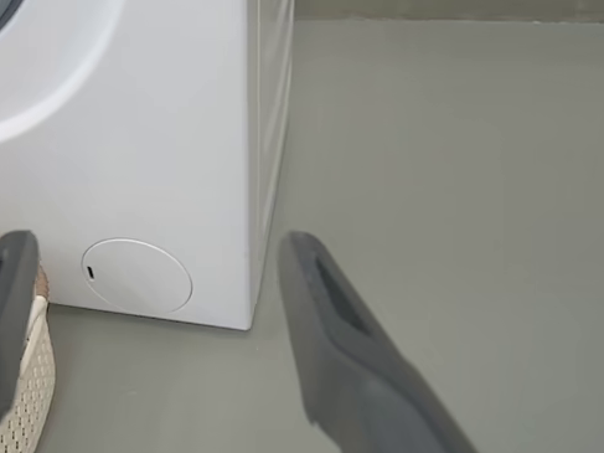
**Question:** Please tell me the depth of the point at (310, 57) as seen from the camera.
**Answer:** Approximately 1031 millimeters.

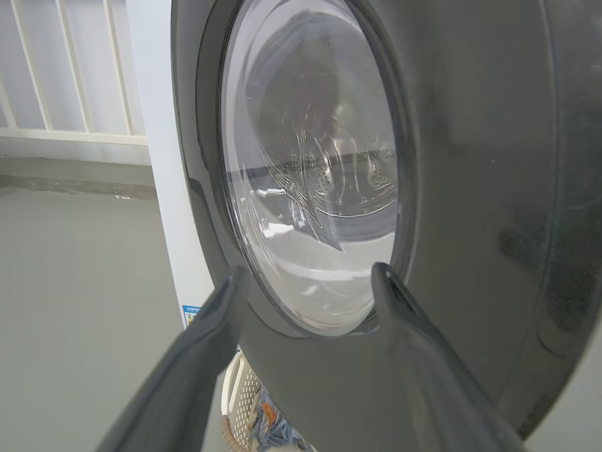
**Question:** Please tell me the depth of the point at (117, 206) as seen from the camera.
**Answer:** Approximately 1254 millimeters.

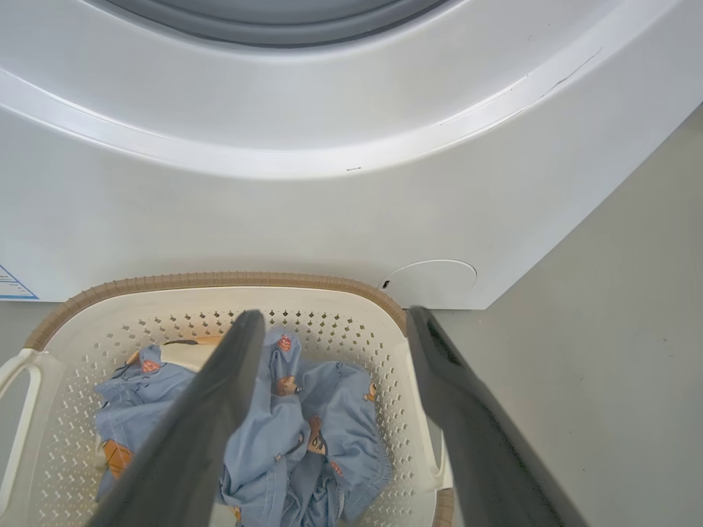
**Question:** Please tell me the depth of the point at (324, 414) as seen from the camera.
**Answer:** Approximately 307 millimeters.

